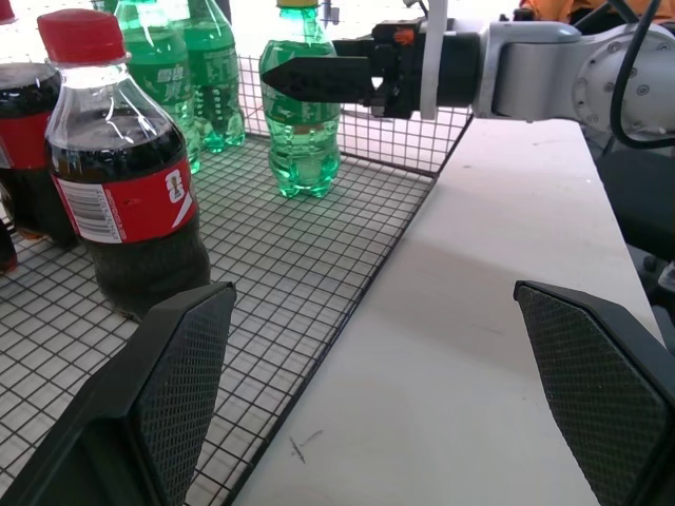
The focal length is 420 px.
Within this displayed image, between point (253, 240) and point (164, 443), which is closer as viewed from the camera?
point (164, 443)

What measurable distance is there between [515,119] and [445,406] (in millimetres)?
179

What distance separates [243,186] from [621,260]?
1.011ft

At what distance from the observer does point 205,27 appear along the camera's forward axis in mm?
350

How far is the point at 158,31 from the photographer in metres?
0.30

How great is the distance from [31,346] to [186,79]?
0.724 ft

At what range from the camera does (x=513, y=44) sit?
9.41 inches

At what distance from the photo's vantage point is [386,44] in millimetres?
257

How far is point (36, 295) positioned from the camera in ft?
0.84

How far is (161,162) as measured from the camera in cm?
18.9

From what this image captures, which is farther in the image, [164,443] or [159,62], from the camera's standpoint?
[159,62]

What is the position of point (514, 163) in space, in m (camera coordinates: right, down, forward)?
(0.183, -0.095, 0.430)

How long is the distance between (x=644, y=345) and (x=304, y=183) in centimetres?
30.0

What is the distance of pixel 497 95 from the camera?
257 mm

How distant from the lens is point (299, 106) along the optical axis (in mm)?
297

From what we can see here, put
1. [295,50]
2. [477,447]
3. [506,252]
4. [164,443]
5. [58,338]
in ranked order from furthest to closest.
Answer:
[506,252] > [295,50] > [58,338] > [477,447] > [164,443]

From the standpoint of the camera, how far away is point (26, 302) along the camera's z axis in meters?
0.25

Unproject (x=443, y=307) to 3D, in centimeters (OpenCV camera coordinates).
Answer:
(6.6, 3.2, 26.1)

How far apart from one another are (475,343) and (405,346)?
4.1cm

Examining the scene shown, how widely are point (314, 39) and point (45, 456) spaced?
273 mm

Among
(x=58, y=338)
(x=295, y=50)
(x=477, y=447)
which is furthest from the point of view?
(x=295, y=50)

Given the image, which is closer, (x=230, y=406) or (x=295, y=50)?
(x=230, y=406)

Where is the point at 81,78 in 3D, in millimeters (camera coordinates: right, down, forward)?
(-104, -73, 168)
